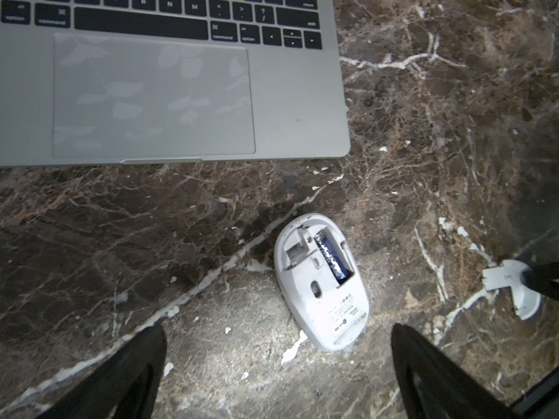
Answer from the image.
(1) Quick one: lateral offset from the jaws to the laptop located at 151,94, in inches?
Solution: 3.7 in left
(2) In the gripper's frame of reference, is the laptop located at 151,94 up or down from the jaws' axis, and how much, in inches?
Solution: 3.0 in up
(3) how far ahead along the gripper direction is the laptop located at 151,94
[inches]
Solution: 5.2 in
